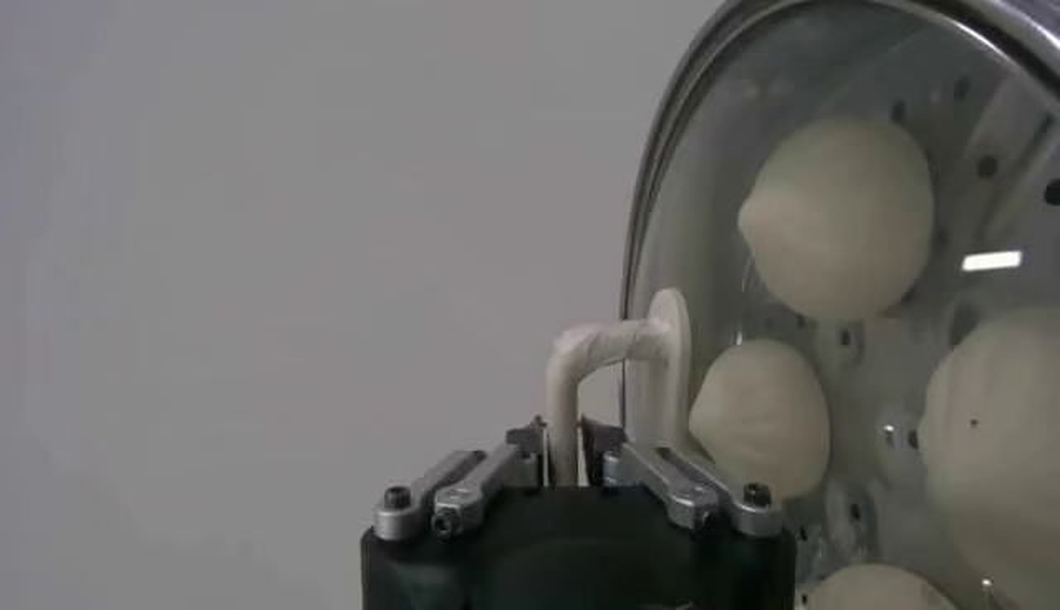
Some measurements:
Prompt: Before I do anything, I need to know how wide the baozi is.
Options: 6.7 centimeters | 14.1 centimeters | 3.2 centimeters
Response: 6.7 centimeters

